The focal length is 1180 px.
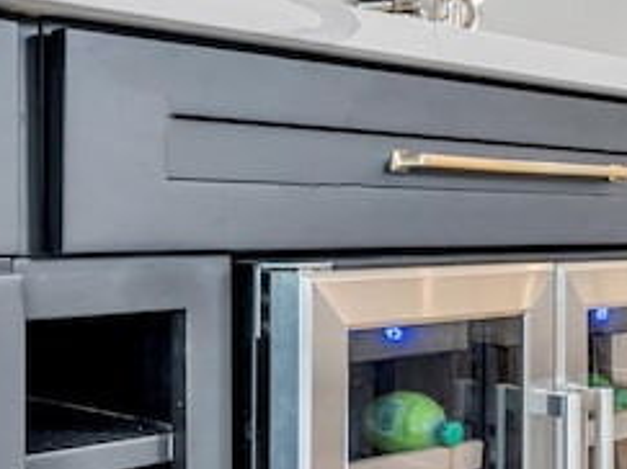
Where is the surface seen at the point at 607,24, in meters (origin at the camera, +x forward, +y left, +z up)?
(2.23, -0.56, 0.40)

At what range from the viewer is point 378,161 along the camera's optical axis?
930mm

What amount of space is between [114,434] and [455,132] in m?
0.37

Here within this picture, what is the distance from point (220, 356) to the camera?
2.71ft

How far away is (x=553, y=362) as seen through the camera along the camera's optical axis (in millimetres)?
1002

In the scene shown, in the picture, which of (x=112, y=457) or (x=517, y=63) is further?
(x=517, y=63)

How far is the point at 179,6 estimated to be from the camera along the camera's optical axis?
2.59ft

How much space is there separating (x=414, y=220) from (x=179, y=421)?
0.86ft

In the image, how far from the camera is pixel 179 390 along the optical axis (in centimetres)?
81

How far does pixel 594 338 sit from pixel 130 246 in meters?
0.49

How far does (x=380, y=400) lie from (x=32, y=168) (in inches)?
12.7

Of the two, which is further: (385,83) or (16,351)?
(385,83)

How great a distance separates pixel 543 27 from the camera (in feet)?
6.85

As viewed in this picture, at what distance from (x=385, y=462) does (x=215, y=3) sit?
37 cm

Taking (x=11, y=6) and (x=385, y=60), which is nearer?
(x=11, y=6)

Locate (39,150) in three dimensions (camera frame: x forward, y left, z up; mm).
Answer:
(759, 168, 51)

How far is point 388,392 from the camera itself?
0.92 meters

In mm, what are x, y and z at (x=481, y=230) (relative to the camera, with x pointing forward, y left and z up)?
(1005, -144, 3)

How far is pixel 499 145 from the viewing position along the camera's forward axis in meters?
1.02

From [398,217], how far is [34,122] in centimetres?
31

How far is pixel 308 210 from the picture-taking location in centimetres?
88
